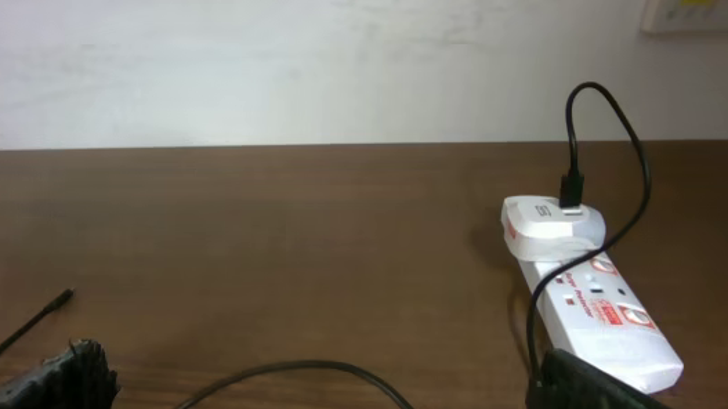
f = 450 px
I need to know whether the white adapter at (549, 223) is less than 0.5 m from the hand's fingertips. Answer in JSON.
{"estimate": true}
